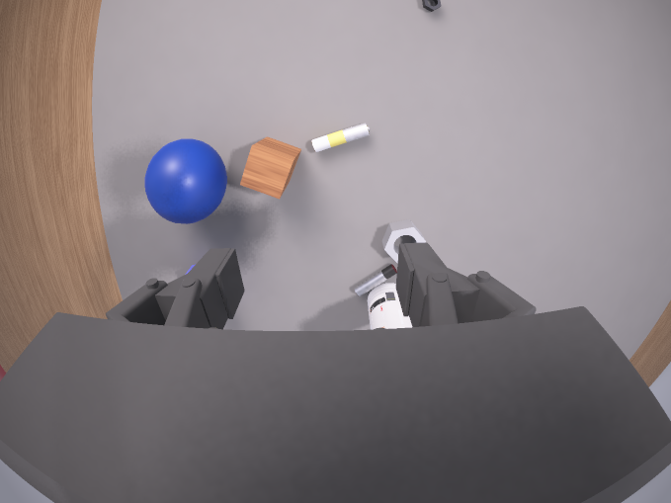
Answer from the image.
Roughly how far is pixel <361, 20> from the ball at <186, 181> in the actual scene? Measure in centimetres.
The distance is about 17 cm.

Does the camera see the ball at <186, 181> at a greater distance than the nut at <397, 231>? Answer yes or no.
No

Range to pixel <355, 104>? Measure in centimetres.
About 21 cm.

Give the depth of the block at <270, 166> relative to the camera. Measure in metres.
Approximately 0.19 m.

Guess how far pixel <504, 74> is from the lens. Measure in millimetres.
Approximately 189 mm.

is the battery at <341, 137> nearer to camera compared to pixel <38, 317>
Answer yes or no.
Yes

